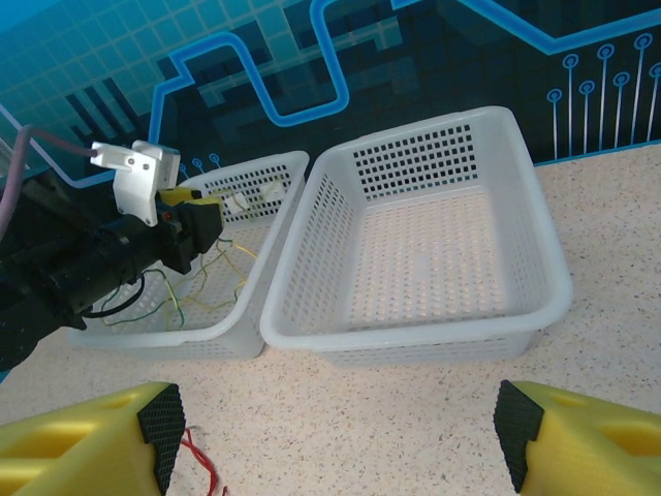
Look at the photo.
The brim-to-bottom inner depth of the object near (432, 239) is 0.100 meters.
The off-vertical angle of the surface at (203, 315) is 90°.
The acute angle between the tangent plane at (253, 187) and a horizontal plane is 75°.
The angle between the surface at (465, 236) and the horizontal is 1°.
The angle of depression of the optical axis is 37°.
